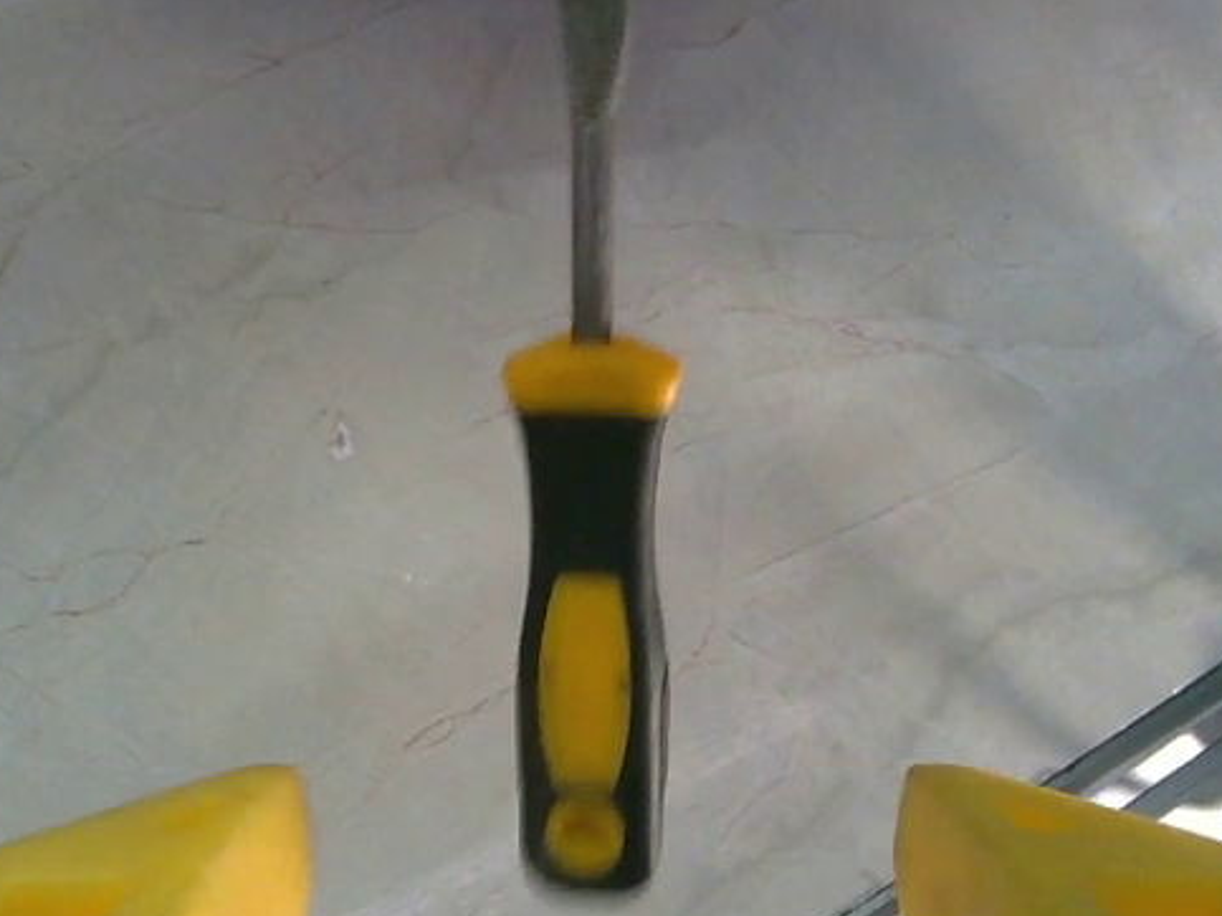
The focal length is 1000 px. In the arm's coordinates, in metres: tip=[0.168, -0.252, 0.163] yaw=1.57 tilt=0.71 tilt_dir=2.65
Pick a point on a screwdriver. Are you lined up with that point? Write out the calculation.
Screwdriver: at (590, 595)
Going straight down, the gripper lands at: (573, 806)
Offset right in the picture ≈ -0.001 m
Offset up in the picture ≈ 0.021 m
Picture right, in the arm's axes = (cos(yaw), sin(yaw)) = (cos(1.57), sin(1.57)) = (0.001, 1.000)
Picture up, in the arm's axes = (-sin(yaw), cos(yaw)) = (-1.000, 0.001)
Move = offset right × picture right + offset up × picture up = -0.001 × (0.001, 1.000) + 0.021 × (-1.000, 0.001) = (-0.021, -0.001) m
New position = tip + move = (0.168, -0.252) + (-0.021, -0.001) = (0.147, -0.253) m
Length of the move = √((-0.021)² + (-0.001)²) = 0.021 m
Lined up (within 0.02 m)? 0.021 ≥ 0.02, so no
